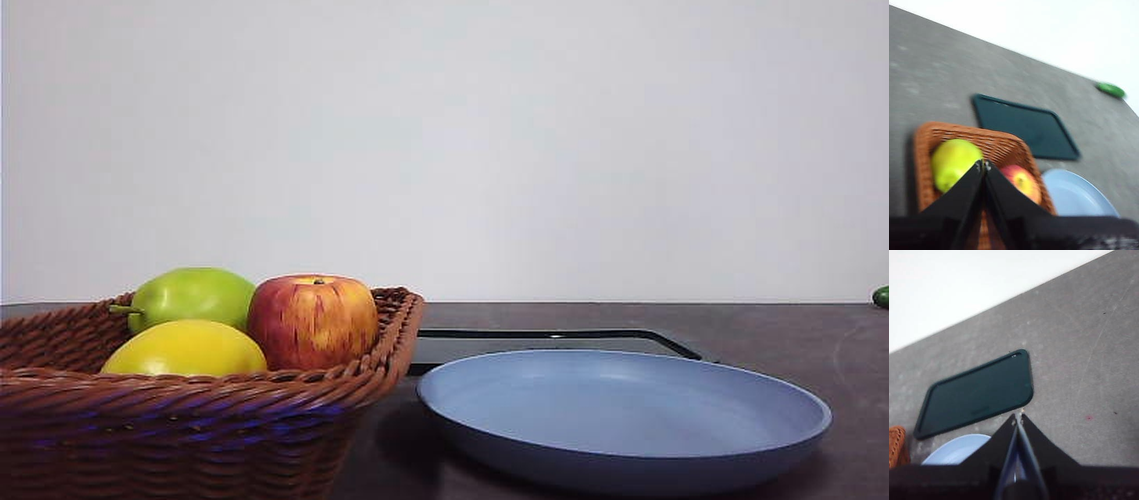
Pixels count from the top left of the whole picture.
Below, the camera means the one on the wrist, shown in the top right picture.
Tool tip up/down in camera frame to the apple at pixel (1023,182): down
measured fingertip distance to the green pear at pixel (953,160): 0.19 m
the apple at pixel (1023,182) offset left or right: right 0.05 m
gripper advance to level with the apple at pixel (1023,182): 0.17 m
